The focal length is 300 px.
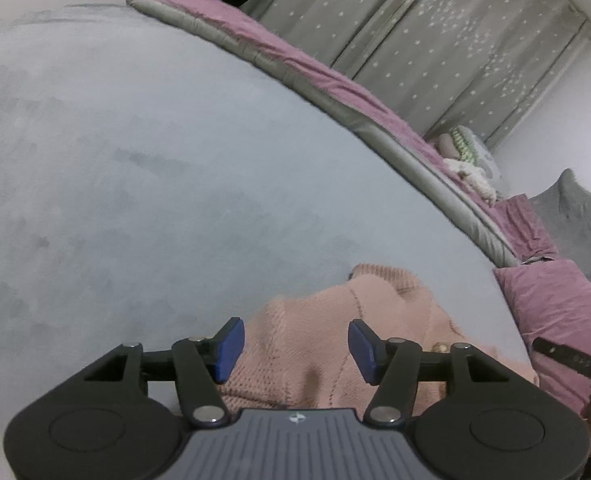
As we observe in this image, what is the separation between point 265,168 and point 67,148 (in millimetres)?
269

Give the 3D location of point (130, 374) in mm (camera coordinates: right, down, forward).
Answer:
(-48, 38, 71)

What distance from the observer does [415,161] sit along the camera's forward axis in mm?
860

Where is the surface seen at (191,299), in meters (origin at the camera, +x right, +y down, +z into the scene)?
(-0.081, 0.046, 0.221)

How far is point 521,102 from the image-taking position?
1773 millimetres

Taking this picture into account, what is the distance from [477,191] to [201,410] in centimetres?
119.6

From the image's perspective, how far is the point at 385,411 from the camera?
0.059m

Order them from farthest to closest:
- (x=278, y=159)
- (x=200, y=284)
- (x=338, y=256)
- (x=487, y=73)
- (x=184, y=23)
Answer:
(x=487, y=73) → (x=184, y=23) → (x=278, y=159) → (x=338, y=256) → (x=200, y=284)

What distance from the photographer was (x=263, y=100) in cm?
63.8

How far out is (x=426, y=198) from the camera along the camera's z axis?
2.913ft

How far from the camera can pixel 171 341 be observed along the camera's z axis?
18.8 centimetres

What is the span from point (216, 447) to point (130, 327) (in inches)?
6.32

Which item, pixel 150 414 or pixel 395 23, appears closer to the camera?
pixel 150 414

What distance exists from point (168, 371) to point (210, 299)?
15.0 centimetres

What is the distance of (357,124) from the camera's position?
85.8 cm

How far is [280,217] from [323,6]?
2188mm

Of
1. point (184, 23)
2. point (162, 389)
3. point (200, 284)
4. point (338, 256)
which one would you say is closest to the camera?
point (162, 389)

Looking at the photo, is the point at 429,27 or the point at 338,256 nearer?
the point at 338,256

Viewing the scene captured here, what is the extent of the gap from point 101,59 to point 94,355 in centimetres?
52.1

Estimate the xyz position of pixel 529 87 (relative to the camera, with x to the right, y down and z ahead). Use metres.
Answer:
(1.929, -1.296, 1.671)

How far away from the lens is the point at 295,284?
0.297 metres

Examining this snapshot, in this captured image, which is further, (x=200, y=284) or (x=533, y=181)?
(x=533, y=181)

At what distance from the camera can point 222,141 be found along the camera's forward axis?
41.0 centimetres
